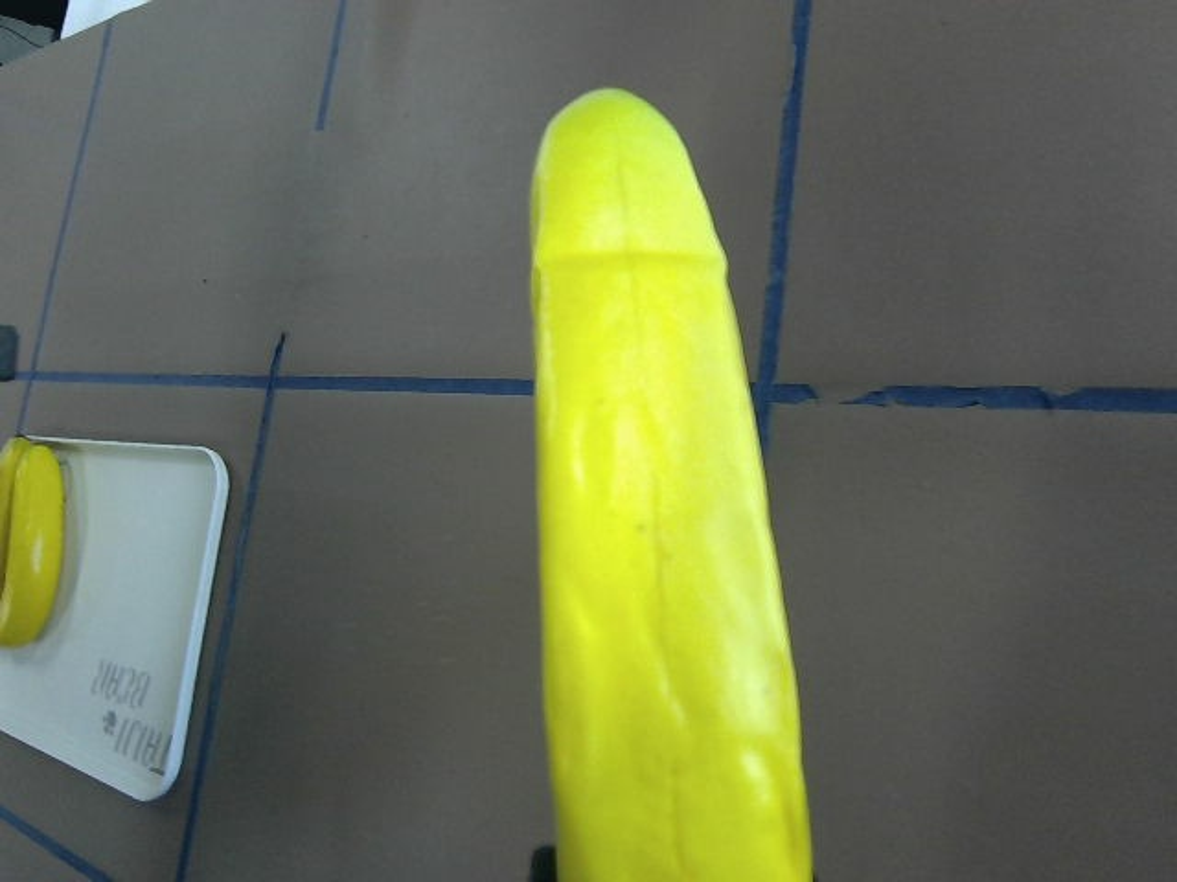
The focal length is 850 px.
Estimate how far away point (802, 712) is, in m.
0.395
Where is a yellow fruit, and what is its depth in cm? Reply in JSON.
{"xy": [668, 666], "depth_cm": 12.5}
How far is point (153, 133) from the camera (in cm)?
82.8
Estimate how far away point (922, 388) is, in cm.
39.1
